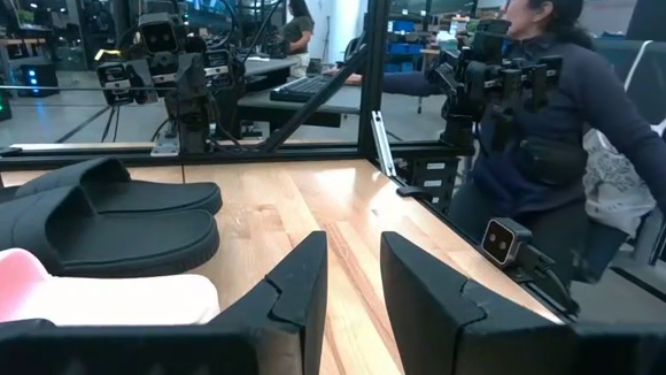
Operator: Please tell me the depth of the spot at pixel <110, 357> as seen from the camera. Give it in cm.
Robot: 3.5 cm.
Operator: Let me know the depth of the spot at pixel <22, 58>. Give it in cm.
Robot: 443.9 cm.
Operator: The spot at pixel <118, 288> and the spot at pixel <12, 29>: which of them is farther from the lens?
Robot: The spot at pixel <12, 29>.
